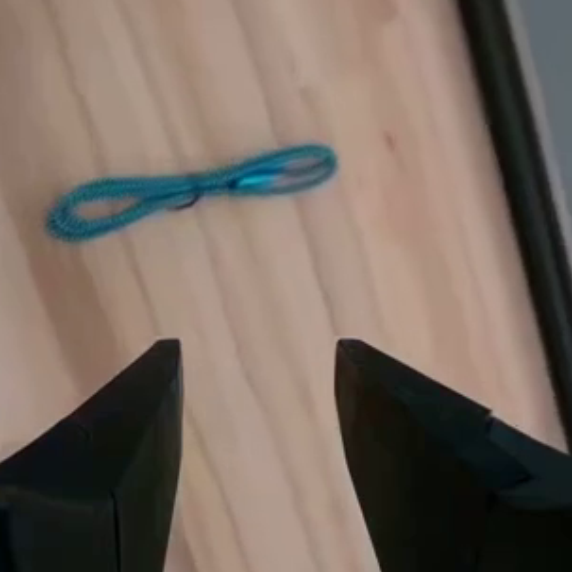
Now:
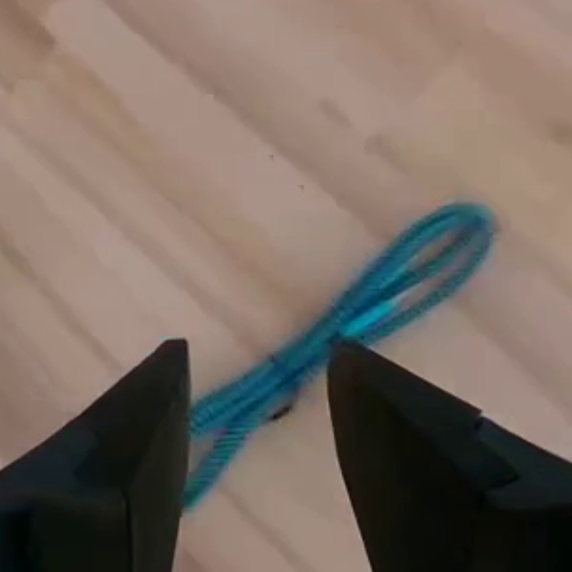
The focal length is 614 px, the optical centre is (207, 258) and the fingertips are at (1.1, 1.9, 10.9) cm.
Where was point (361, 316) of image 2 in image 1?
[249, 176]
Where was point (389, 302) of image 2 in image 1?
[267, 177]
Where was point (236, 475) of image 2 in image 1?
[134, 231]
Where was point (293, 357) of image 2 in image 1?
[205, 180]
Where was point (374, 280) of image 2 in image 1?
[265, 163]
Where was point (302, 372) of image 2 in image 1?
[207, 189]
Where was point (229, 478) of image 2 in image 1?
[129, 231]
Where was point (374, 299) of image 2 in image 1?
[260, 171]
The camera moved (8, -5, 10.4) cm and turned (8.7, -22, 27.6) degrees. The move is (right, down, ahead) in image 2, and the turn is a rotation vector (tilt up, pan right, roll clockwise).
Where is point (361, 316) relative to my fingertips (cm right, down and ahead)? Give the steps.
Same point in image 1: (249, 176)
Lens distortion: small
Corrected for the turn = (249, 176) rotated by (-8.7, 22, -27.6) degrees = (468, 193)
Shift in y = 193 - 316 = -123 px
Pixels from centre = 193 - 258 = -65 px
Depth = (focal length × move down - pixels from centre × move ahead) / shift = (614 × (-5) - (-65) × 10.4) / (-123) = (-3070 - (-676)) / (-123) = -2394 / (-123) = 19.5 cm
Right of the camera = (x - centre x) × depth / focal length = (361 - 207) × 19.5 / 614 = 4.9 cm
Down from the camera = (y - centre y) × depth / focal length = (316 - 258) × 19.5 / 614 = 1.8 cm
From the fingertips = (right, down, depth) - fingertips = (4.9, 1.8, 19.5) - (1.1, 1.9, 10.9) = (3.8, -0.1, 8.6) cm
If I closed now, would that point be between the fingertips? no
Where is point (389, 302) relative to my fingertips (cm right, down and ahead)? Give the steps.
Same point in image 1: (267, 177)
Lens distortion: small
Corrected for the turn = (267, 177) rotated by (-8.7, 22, -27.6) degrees = (487, 184)
Shift in y = 184 - 302 = -118 px
Pixels from centre = 184 - 258 = -74 px
Depth = (focal length × move down - pixels from centre × move ahead) / shift = (614 × (-5) - (-74) × 10.4) / (-118) = (-3070 - (-769.6)) / (-118) = -2300.4 / (-118) = 19.5 cm
Right of the camera = (x - centre x) × depth / focal length = (389 - 207) × 19.5 / 614 = 5.8 cm
Down from the camera = (y - centre y) × depth / focal length = (302 - 258) × 19.5 / 614 = 1.4 cm
From the fingertips = (right, down, depth) - fingertips = (5.8, 1.4, 19.5) - (1.1, 1.9, 10.9) = (4.7, -0.5, 8.6) cm
If I closed now, would that point be between the fingertips? no
